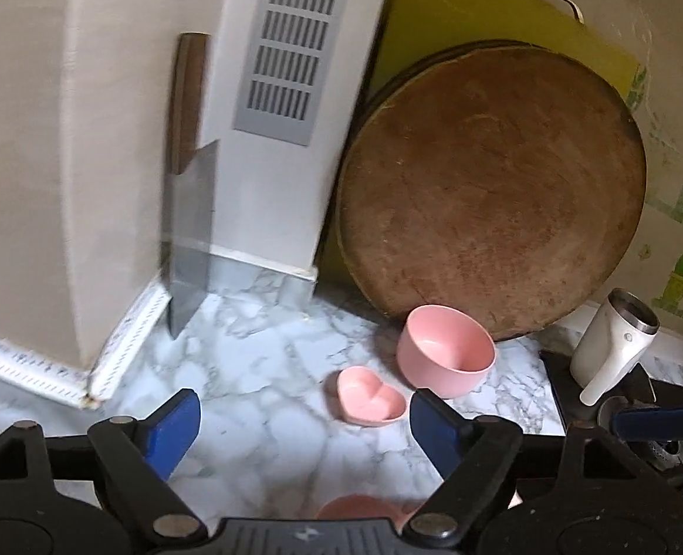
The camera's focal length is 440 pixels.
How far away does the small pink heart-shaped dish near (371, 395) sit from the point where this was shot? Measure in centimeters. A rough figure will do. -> 45 cm.
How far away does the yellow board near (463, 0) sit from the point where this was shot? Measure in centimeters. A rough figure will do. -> 42 cm.
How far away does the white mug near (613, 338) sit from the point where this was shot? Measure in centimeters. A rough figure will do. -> 48 cm.
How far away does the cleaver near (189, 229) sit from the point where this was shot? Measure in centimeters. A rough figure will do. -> 41 cm.
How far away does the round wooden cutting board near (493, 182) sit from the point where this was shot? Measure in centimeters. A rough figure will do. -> 44 cm.
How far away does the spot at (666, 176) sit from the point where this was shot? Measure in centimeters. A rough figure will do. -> 55 cm.
